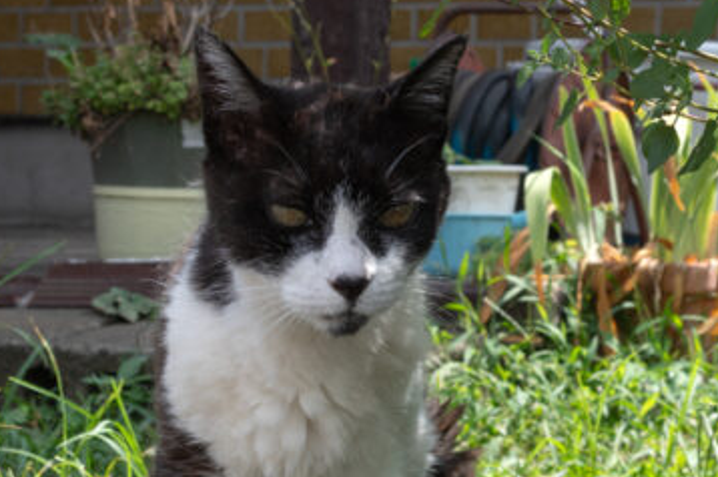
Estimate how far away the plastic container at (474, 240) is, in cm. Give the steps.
Endpoints: (432, 274), (520, 211)
Real size ≈ 32.3 cm
Size in the image = √((520 - 432)² + (274 - 211)²) = 108 px
Focal length ≈ 1580 px
Distance = focal length × real size / size in the image = 1580 × 32.3 / 108 = 472.5 cm
